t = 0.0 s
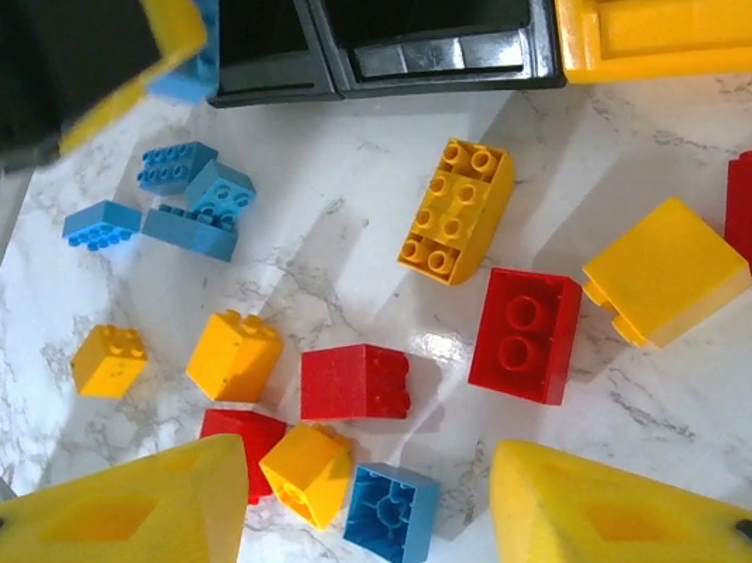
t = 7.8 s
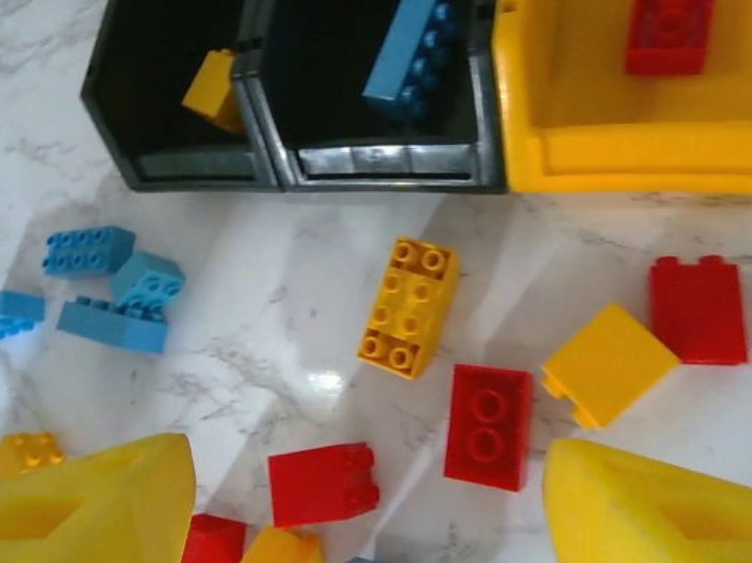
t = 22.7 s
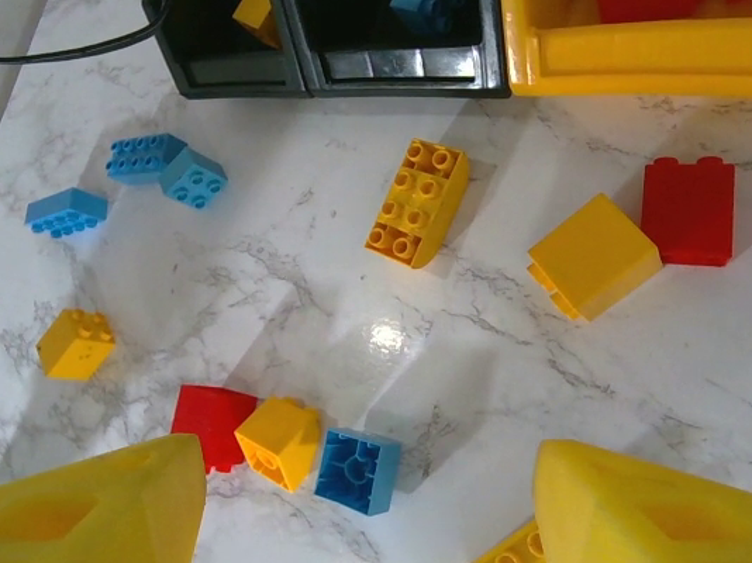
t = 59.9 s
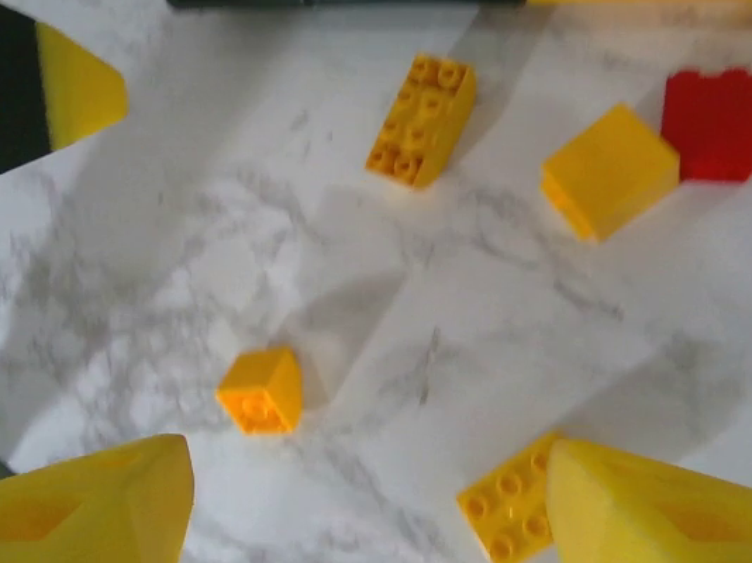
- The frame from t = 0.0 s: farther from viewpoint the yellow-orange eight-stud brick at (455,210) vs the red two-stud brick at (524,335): the yellow-orange eight-stud brick
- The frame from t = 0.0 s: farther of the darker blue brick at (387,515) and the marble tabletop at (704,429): the darker blue brick
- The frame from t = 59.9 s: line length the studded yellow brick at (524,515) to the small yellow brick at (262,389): 12.5 cm
